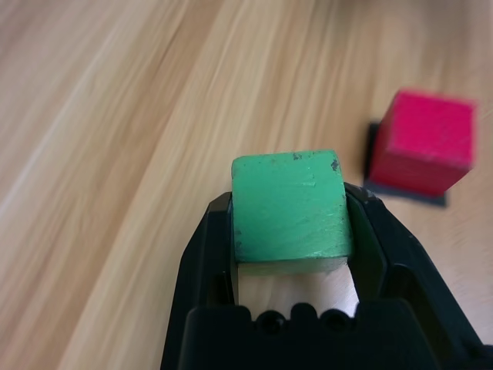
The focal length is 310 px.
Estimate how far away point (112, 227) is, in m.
0.186
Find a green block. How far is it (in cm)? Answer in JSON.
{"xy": [290, 211], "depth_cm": 11.2}
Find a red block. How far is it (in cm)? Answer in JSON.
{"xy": [424, 142], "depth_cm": 15.1}
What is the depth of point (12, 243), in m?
0.186
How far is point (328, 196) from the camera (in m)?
0.112
